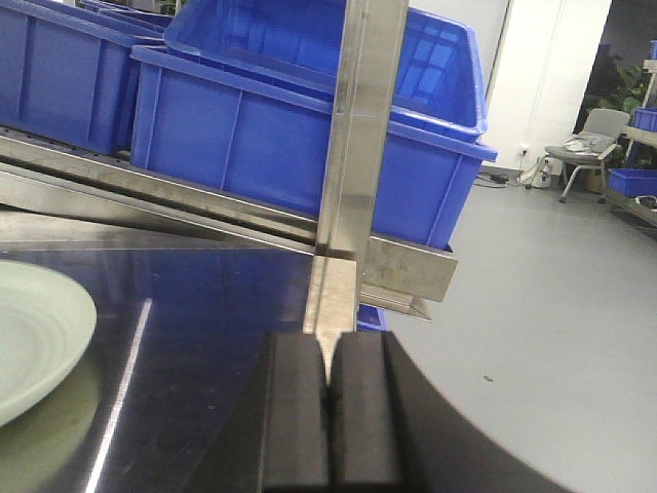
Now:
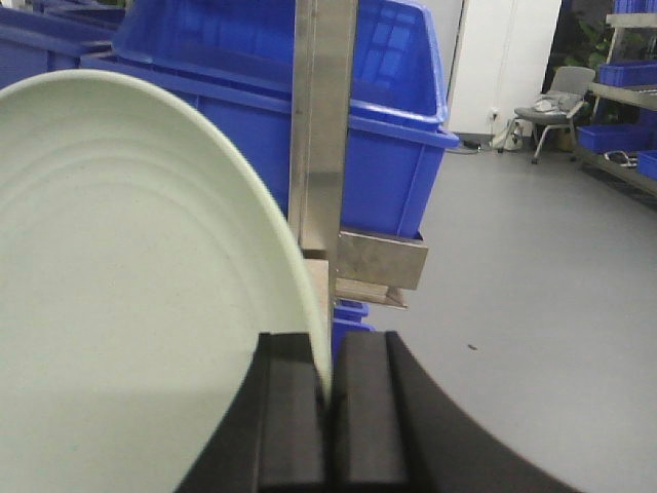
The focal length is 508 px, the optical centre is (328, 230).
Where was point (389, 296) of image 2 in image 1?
[413, 307]
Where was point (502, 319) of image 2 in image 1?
[522, 355]
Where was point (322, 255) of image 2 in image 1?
[351, 256]
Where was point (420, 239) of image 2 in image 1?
[450, 251]
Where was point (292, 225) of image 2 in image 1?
[322, 225]
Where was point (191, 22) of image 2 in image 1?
[238, 27]
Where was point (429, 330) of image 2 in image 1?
[446, 358]
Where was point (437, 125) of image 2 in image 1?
[476, 137]
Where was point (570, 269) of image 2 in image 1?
[595, 310]
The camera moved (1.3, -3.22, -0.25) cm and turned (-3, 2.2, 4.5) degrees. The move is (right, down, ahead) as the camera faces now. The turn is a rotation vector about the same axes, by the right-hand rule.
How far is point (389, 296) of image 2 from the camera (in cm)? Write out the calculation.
Same point in image 1: (413, 307)
Lens distortion: small
Corrected for the turn = (413, 307) rotated by (3, -2.2, -4.5) degrees = (397, 274)
Shift in y = 274 − 296 = -22 px
Pixels from centre = 274 − 230 = 44 px
Depth = (focal length × move down − pixels from centre × move ahead) / shift = (508 × (-3.22) − 44 × (-0.25)) / (-22) = (-1635.76 − (-11)) / (-22) = -1624.76 / (-22) = 73.9 cm
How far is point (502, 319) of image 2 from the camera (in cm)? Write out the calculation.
Same point in image 1: (522, 355)
Lens distortion: small
Corrected for the turn = (522, 355) rotated by (3, -2.2, -4.5) degrees = (506, 311)
Shift in y = 311 − 319 = -8 px, too small to triangulate
Estimated depth ≈ 182.5 cm
